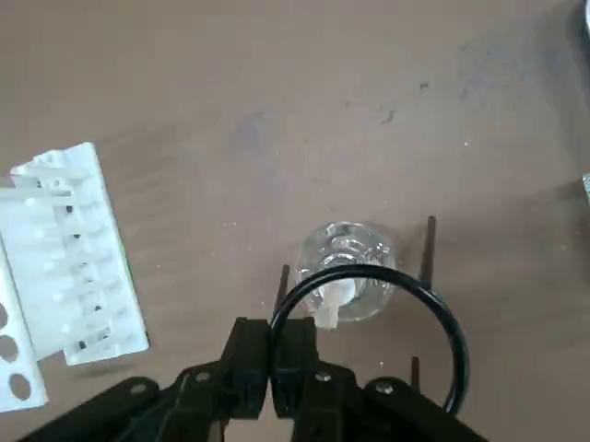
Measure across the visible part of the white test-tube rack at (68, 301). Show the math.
True size ≈ 21.9 cm
Edge pixels: (24, 164), (71, 365)
Apparent size = √((71 − 24)² + (365 − 164)²) = 206 px
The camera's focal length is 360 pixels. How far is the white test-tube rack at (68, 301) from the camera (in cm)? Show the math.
Distance from the camera = focal length × true size ÷ apparent size = 360 × 21.9 ÷ 206 = 38.3 cm
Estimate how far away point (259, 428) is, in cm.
34.7
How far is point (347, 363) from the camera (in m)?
0.32
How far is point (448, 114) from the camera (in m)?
0.28
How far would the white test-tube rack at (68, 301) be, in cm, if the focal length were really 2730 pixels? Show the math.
Distance from the camera = focal length × true size ÷ apparent size = 2730 × 21.9 ÷ 206 = 290.2 cm
